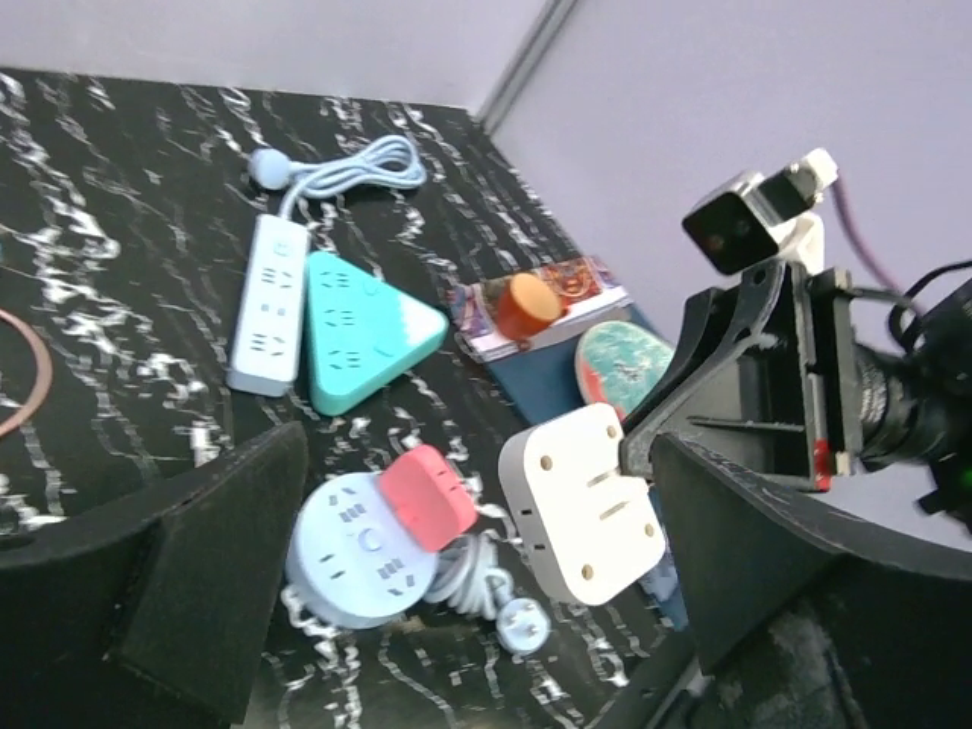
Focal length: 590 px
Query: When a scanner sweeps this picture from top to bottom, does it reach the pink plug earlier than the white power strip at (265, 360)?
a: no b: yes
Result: a
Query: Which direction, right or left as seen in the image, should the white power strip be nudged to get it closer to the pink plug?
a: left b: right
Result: b
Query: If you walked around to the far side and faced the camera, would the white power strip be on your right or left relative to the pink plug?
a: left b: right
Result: b
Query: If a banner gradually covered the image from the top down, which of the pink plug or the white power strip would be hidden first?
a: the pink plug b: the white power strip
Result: b
